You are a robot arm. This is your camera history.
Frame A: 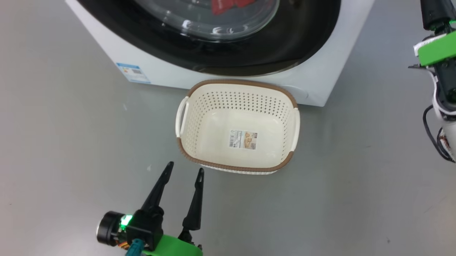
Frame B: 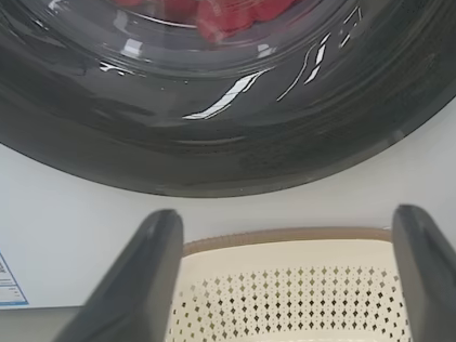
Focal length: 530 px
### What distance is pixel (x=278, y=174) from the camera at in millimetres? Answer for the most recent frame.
421mm

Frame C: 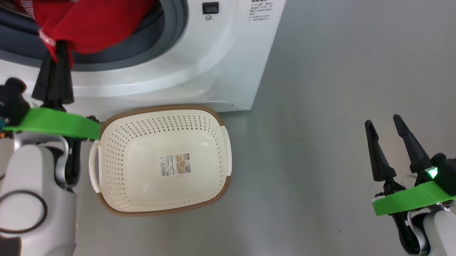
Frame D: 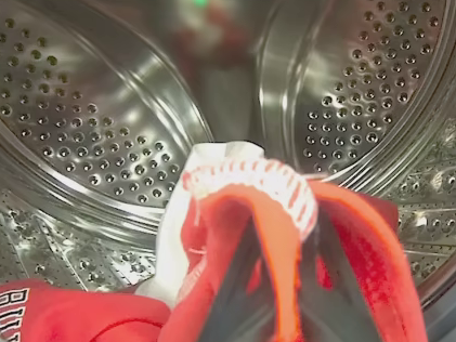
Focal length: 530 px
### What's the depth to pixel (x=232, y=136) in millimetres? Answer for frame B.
409mm

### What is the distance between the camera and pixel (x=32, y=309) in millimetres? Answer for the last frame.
268mm

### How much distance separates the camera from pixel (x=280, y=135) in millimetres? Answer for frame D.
469mm

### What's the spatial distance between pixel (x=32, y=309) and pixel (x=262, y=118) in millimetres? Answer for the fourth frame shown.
258mm

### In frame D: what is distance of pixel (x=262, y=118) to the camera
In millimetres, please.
465mm

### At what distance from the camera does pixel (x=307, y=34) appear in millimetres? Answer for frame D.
434mm

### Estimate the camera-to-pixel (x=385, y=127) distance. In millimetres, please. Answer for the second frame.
382mm

